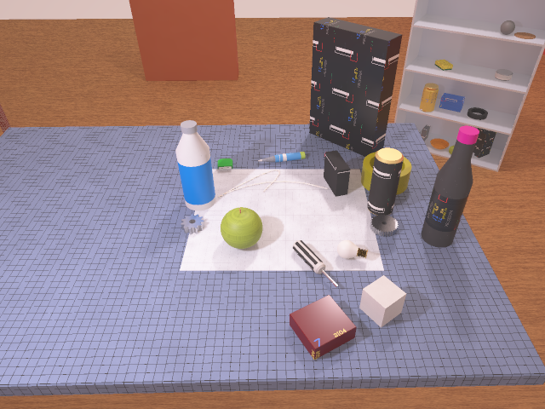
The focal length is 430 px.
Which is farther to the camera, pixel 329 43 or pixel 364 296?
pixel 329 43

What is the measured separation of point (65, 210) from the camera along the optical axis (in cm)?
90.0

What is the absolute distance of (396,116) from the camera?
8.509 ft

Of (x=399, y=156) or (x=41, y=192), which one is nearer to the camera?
(x=399, y=156)

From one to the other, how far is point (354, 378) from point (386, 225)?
32.3 centimetres

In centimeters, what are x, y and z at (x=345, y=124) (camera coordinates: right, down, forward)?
(17.8, -19.4, 103.4)

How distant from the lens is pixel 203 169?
834mm

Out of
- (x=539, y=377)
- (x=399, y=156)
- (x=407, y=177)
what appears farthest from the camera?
(x=407, y=177)

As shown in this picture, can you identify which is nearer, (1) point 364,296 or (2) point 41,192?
(1) point 364,296

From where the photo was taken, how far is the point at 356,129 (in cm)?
101.8

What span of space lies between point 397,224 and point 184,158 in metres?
0.429

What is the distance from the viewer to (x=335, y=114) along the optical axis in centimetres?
104.0

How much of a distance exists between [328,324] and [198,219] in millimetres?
345

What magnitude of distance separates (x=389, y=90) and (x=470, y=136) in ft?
1.077

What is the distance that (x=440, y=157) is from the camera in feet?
8.457

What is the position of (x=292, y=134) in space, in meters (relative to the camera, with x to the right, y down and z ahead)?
(0.054, -0.186, 1.131)

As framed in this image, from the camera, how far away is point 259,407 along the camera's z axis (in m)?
1.416

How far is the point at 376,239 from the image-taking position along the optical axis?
811 mm

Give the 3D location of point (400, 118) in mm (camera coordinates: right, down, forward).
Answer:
(819, -551, 2698)

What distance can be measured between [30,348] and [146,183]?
16.61 inches

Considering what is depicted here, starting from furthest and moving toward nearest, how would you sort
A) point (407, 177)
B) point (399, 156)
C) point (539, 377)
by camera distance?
point (407, 177)
point (399, 156)
point (539, 377)

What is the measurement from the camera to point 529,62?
2.277 metres

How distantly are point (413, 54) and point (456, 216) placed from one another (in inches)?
78.86
